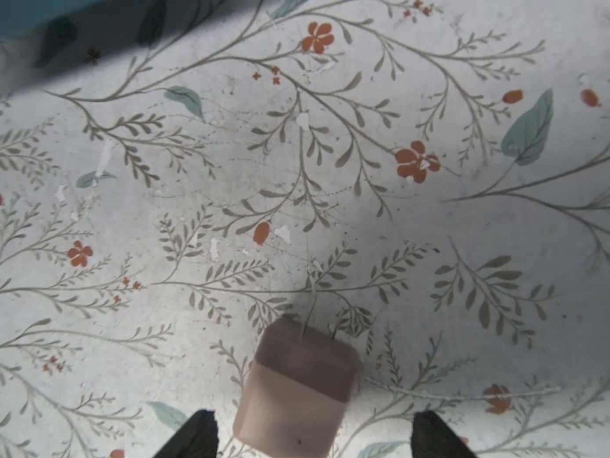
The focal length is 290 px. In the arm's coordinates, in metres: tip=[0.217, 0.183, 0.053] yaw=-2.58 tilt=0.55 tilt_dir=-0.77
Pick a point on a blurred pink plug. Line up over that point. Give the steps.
Blurred pink plug: at (296, 395)
Going straight down, the gripper lands at: (328, 403)
Error right in the picture ≈ -0.012 m
Error up in the picture ≈ 0.003 m
Picture right, in the arm's axes = (cos(yaw), sin(yaw)) = (cos(-2.58), sin(-2.58)) = (-0.846, -0.533)
Picture up, in the arm's axes = (-sin(yaw), cos(yaw)) = (0.533, -0.846)
Move = error right × picture right + error up × picture up = -0.012 × (-0.846, -0.533) + 0.003 × (0.533, -0.846) = (0.012, 0.004) m
Goal = tip + move = (0.217, 0.183) + (0.012, 0.004) = (0.229, 0.187) m
Length of the move = √(0.012² + 0.004²) = 0.013 m
Lined up to begin with (within 0.02 m)? 0.013 < 0.02, so yes
